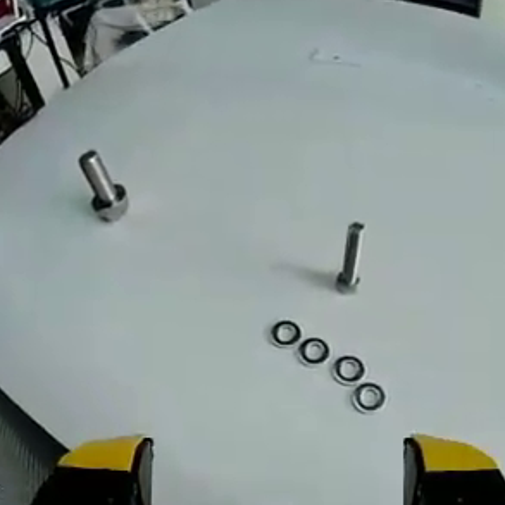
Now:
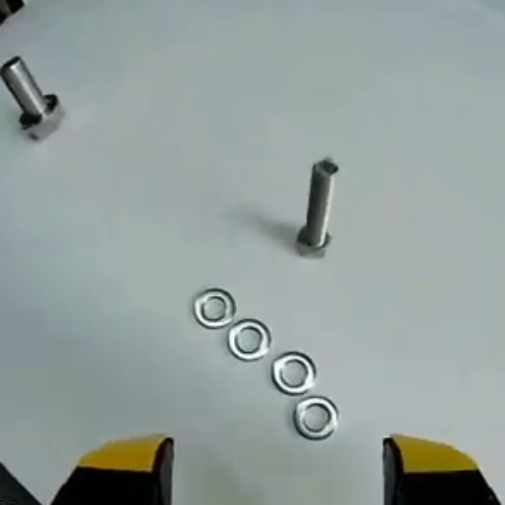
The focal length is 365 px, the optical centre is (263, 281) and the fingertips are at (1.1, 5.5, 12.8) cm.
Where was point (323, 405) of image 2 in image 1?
[372, 390]
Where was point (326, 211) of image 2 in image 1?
[357, 258]
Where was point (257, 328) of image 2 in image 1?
[318, 344]
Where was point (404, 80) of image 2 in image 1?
[395, 151]
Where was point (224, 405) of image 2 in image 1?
[301, 399]
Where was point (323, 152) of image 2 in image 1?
[349, 216]
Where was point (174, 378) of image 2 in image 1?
[261, 385]
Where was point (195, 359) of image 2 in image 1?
[274, 369]
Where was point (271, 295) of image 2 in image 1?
[326, 321]
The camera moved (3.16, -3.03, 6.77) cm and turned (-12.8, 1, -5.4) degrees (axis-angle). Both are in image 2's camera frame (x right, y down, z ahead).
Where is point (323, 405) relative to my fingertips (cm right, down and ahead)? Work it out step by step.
Match in image 1: (372, 390)
Lens distortion: small
Corrected for the turn = (372, 390) rotated by (12.8, -1, 5.4) degrees = (354, 314)
Parallax in y = 314 − 405 = -91 px
Pixels from centre = 314 − 281 = 33 px
Depth = (focal length × move down − pixels from centre × move ahead) ÷ parallax = (365 × (-3.03) − 33 × 6.77) ÷ (-91) = (-1105.95 − 223.41) ÷ (-91) = -1329.36 ÷ (-91) = 14.6 cm
Right of the camera ≈ 2.5 cm
Down from the camera ≈ 5.3 cm
From the fingertips = (right, down, depth) − fingertips = (2.5, 5.3, 14.6) − (1.1, 5.5, 12.8) = (1.4, -0.2, 1.8) cm
Would the fingertips close on that exact spot? no
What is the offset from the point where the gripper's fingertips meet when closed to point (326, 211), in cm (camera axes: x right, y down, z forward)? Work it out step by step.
Match in image 1: (357, 258)
Lens distortion: small
Corrected for the turn = (357, 258) rotated by (12.8, -1, 5.4) degrees = (359, 183)
Parallax in x = 359 − 326 = 33 px
Pixels from centre = 359 − 263 = 96 px
Depth = (focal length × move right − pixels from centre × move ahead) ÷ parallax = (365 × 3.16 − 96 × 6.77) ÷ 33 = (1153.4 − 649.92) ÷ 33 = 503.48 ÷ 33 = 15.3 cm
Right of the camera = (x − centre x) × depth ÷ focal length = (326 − 263) × 15.3 ÷ 365 = 2.6 cm
Down from the camera = (y − centre y) × depth ÷ focal length = (211 − 281) × 15.3 ÷ 365 = -2.9 cm
From the fingertips = (right, down, depth) − fingertips = (2.6, -2.9, 15.3) − (1.1, 5.5, 12.8) = (1.5, -8.4, 2.5) cm
Would the fingertips close on that exact spot? no
